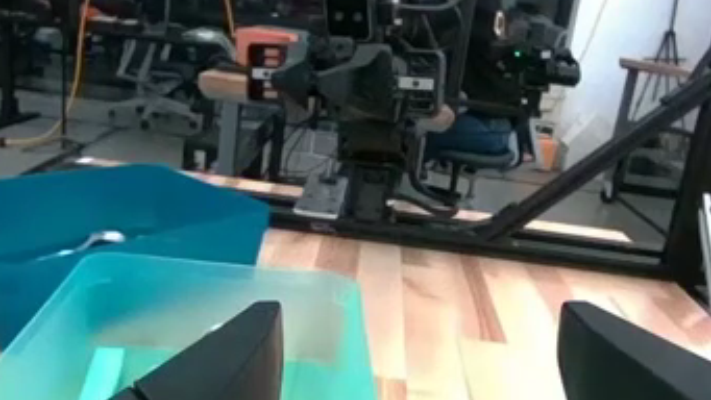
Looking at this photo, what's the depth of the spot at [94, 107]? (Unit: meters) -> Measured from the camera, the spot at [94, 107] is 4.708 m away.
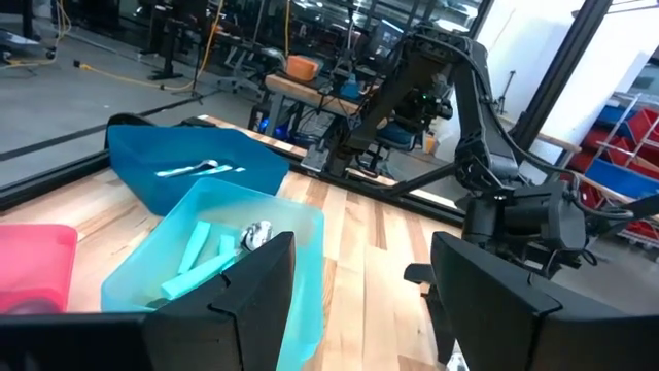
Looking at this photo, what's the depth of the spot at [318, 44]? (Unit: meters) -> Measured from the camera, the spot at [318, 44] is 4.297 m away.
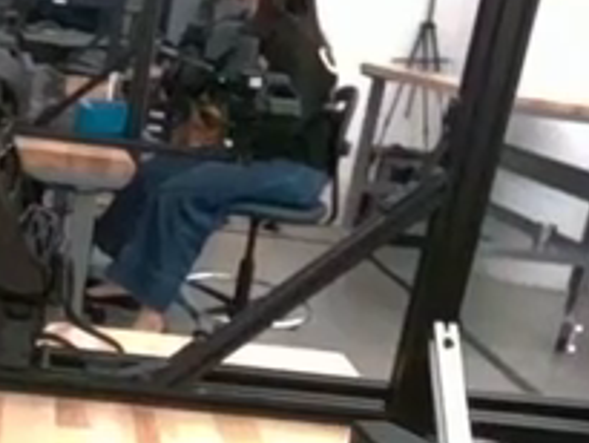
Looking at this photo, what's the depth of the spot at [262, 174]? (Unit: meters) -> Measured from the camera, the spot at [262, 174] is 2.294 m away.
